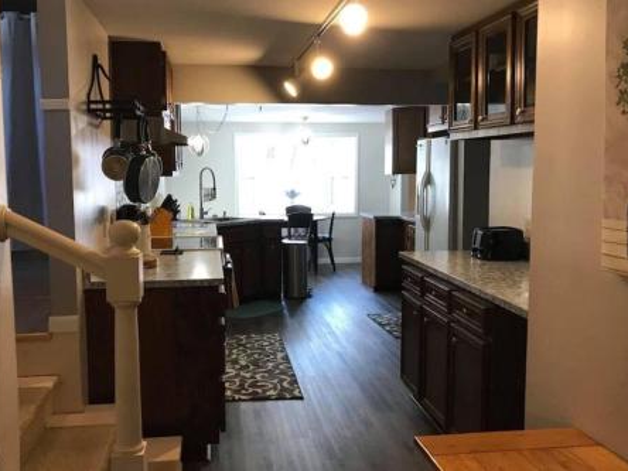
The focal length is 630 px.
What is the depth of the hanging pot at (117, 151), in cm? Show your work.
Endpoints: (121, 122), (104, 175)
True size ≈ 29.3 cm
Size in pixels = √((121 - 104)² + (175 - 122)²) = 56 px
Depth = focal length · true size / size in pixels = 630 · 29.3 / 56 = 329.6 cm
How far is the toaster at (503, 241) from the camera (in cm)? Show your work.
Endpoints: (471, 243), (527, 243)
True size ≈ 33.2 cm
Size in pixels = 527 - 471 = 56 px
Depth = focal length · true size / size in pixels = 630 · 33.2 / 56 = 373.5 cm
